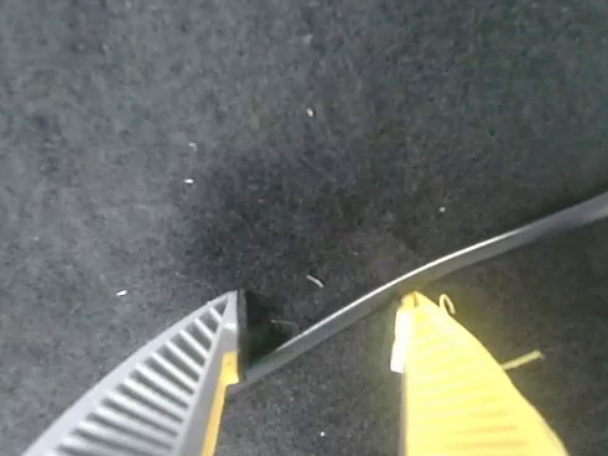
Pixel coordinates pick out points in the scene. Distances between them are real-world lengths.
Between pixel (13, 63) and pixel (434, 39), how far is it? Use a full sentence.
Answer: Taking depth into account, pixel (434, 39) and pixel (13, 63) are 8 centimeters apart.
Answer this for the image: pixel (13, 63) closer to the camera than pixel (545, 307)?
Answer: Yes.
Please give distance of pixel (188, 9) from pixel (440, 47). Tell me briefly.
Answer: The distance from pixel (188, 9) to pixel (440, 47) is 5 centimeters.
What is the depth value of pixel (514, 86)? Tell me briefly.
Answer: Pixel (514, 86) lies at roughly 11 centimeters from the camera.
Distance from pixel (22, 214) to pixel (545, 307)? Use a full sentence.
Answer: The direct distance between pixel (545, 307) and pixel (22, 214) works out to 11 centimeters.
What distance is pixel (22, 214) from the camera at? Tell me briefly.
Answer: Pixel (22, 214) lies at roughly 11 centimeters from the camera.
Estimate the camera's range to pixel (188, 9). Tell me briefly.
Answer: The camera's distance to pixel (188, 9) comes out to 10 centimeters.
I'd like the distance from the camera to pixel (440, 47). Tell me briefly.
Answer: From the lens, pixel (440, 47) is about 10 centimeters away.
